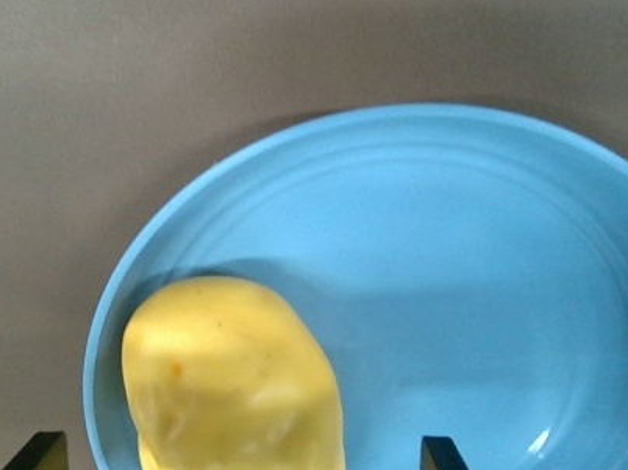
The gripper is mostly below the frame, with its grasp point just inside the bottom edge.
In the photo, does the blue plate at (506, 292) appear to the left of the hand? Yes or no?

no

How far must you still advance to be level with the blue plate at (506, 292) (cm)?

2.9 cm

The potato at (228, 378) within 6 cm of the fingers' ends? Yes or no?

yes

